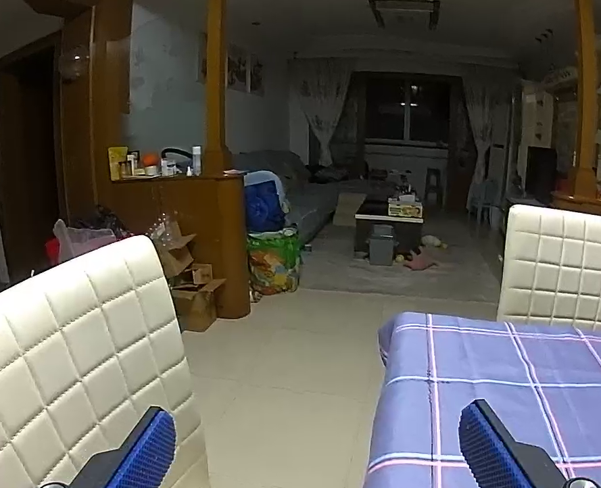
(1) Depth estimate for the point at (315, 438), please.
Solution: 57.2 inches
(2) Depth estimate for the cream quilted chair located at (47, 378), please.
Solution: 14.6 inches
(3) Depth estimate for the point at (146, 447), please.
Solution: 3.7 inches
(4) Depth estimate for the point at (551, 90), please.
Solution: 149.1 inches
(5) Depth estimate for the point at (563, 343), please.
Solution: 24.3 inches
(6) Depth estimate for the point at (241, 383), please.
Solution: 71.5 inches
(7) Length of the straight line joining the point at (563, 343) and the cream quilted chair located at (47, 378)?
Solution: 30.9 inches
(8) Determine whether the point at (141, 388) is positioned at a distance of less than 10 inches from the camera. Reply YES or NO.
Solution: NO
